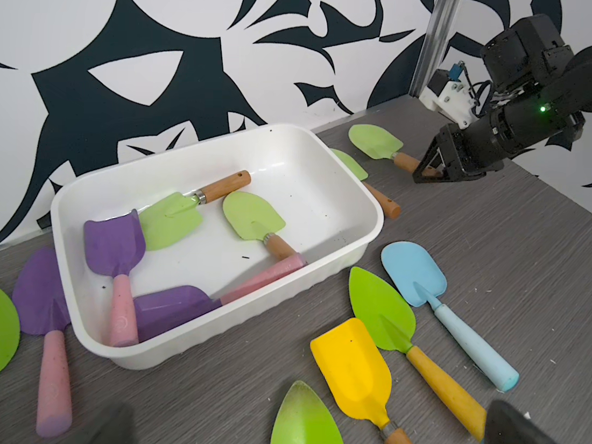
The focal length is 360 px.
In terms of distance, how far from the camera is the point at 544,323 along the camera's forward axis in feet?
1.49

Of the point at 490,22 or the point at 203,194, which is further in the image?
the point at 490,22

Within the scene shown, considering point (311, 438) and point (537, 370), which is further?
point (537, 370)

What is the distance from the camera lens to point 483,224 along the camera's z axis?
56.1 cm

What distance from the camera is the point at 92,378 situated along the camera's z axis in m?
0.37

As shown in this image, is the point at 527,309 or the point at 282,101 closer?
the point at 527,309

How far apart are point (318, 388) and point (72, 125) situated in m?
0.42

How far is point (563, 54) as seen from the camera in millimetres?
367

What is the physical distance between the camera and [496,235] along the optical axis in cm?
54.6

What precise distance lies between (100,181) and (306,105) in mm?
392

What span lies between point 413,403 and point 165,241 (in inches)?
13.41

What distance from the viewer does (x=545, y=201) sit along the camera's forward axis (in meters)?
0.61

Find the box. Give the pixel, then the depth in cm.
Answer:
(339, 263), 43.0 cm

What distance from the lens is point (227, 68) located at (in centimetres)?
55.3

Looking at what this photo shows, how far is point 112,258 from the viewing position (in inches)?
17.07

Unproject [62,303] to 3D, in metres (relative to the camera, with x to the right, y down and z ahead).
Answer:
(-0.263, 0.086, 0.412)

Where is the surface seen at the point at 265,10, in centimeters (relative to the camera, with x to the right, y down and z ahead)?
(-4.5, -29.4, 53.3)

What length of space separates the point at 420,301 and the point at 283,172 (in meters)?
0.28
